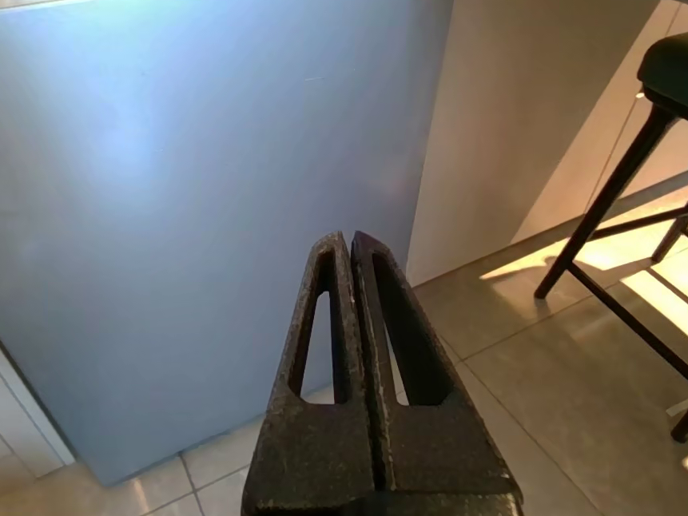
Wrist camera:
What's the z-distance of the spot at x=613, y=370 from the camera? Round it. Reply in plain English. Looks like 114 cm.
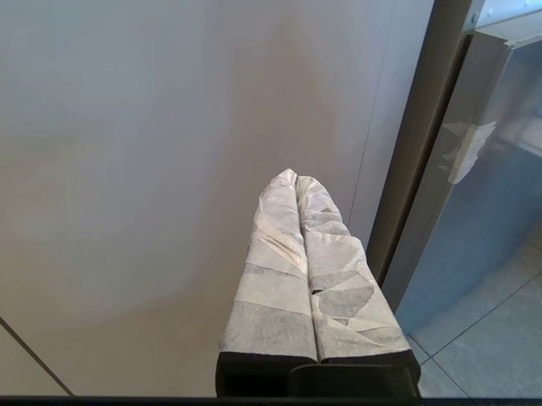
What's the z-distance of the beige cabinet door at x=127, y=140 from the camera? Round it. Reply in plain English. Looks like 30 cm.
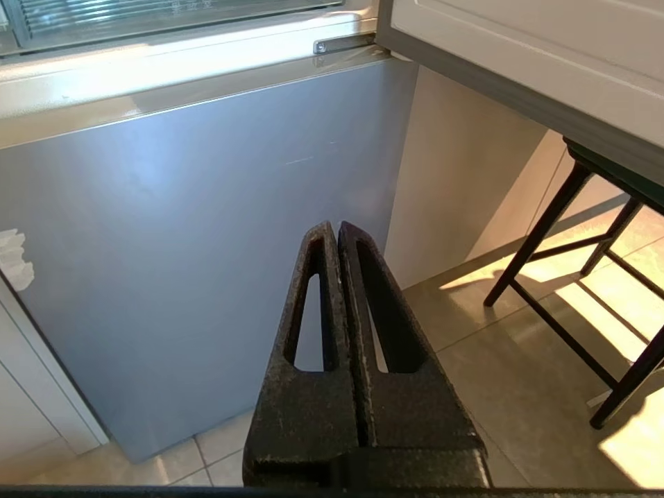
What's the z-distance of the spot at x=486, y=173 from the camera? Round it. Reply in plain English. Looks like 108 cm.
